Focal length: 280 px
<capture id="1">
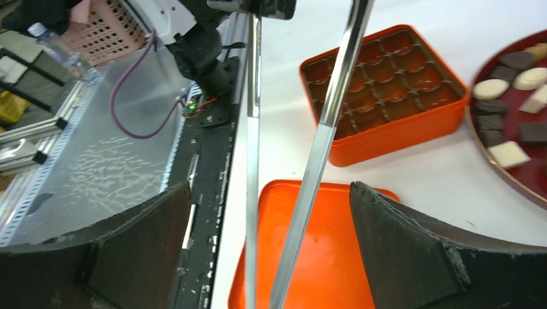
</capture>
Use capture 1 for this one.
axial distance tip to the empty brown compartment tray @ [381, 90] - 0.24 metres
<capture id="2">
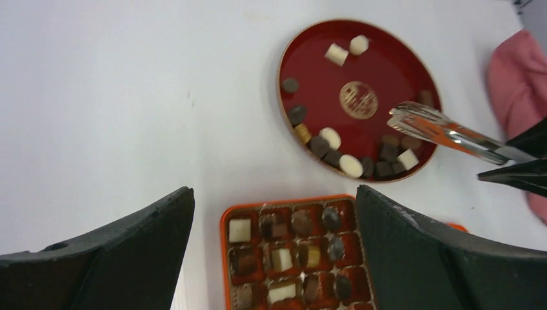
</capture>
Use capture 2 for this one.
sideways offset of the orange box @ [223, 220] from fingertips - Left by 0.06 metres
